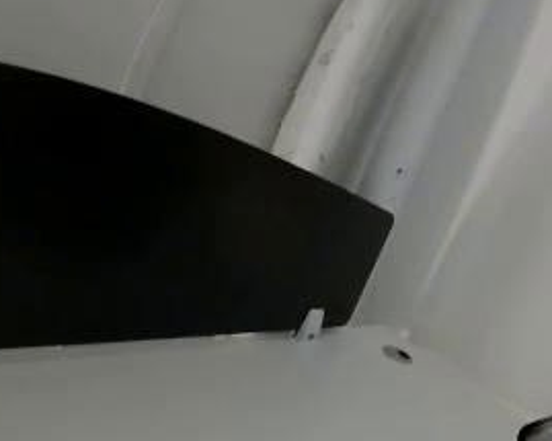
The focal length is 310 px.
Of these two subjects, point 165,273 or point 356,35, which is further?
point 356,35

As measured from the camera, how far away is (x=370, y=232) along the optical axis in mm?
527

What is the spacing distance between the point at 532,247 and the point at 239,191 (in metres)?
0.68

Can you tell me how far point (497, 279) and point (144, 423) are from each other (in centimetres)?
77.1

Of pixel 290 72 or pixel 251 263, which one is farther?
pixel 290 72

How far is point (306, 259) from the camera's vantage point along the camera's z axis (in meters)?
0.46

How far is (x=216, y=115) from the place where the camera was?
468 millimetres

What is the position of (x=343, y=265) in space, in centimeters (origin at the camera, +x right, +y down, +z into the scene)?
(11.2, 7.3, 51.3)

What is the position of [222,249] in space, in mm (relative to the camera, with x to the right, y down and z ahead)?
(-62, 32, 376)

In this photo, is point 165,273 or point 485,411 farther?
point 485,411

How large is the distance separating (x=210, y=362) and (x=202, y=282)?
103mm

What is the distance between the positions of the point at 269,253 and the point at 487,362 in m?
0.62

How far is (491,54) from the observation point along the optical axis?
2.468ft

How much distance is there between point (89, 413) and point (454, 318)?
30.64 inches

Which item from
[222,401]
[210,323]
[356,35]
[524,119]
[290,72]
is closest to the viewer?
[222,401]

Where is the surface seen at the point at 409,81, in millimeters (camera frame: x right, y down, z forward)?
(247, -294, 596)

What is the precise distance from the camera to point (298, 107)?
1.602 ft

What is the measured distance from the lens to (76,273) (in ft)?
0.95

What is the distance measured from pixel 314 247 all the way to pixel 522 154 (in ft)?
2.03

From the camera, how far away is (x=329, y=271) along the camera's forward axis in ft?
1.63

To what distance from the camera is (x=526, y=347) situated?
1.729ft

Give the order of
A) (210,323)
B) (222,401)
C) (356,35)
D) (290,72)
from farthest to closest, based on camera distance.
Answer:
(290,72) > (356,35) > (210,323) > (222,401)

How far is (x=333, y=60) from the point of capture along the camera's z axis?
0.45 m
